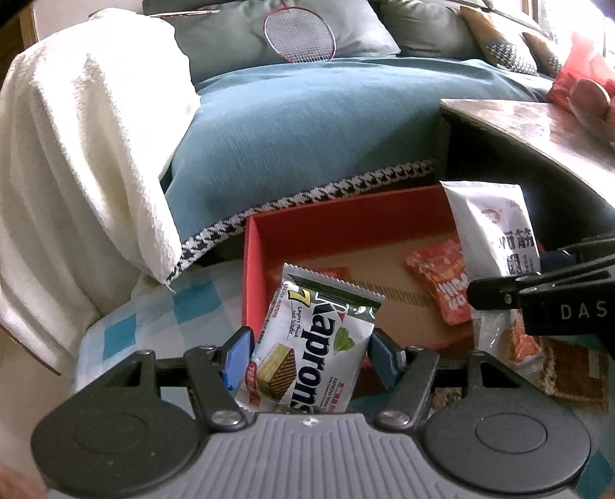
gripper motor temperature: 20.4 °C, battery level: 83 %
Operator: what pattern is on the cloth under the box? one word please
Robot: checked
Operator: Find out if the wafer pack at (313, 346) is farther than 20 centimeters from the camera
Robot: No.
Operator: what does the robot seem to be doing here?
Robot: putting snack packets in a box
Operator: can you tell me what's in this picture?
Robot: a black gripper is near a wafer packet in front of an open red box with snack packets around it, on a checked cloth beside a sofa with blue fabric, cushions and a badminton racket.
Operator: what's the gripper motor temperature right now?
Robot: the gripper motor is at 20.4 °C.
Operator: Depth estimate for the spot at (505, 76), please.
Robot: Somewhere near 41.3 centimeters.
